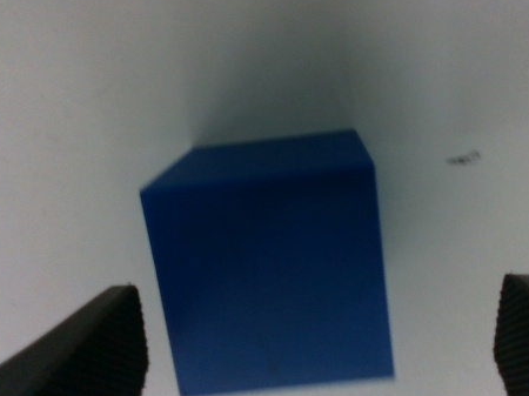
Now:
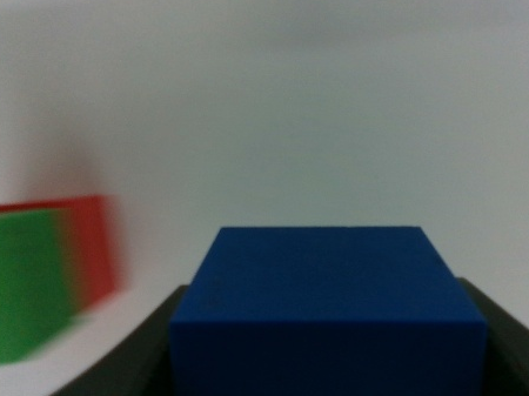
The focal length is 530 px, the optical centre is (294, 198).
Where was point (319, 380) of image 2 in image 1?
moved
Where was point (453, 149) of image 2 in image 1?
out of view
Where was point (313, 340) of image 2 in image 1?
moved
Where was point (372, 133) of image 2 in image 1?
out of view
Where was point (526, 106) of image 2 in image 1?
out of view
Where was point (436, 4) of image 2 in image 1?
out of view
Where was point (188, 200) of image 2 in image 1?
out of view
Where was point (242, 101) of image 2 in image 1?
out of view
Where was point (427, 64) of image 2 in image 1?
out of view
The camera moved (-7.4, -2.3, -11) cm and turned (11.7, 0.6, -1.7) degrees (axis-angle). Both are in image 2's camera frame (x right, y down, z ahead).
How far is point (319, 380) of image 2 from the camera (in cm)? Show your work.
In image 1: it moved, so can't triangulate
Depth ~ 9.7 cm
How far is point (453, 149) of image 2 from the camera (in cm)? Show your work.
In image 1: out of view, so can't triangulate
Depth ~ 26.8 cm
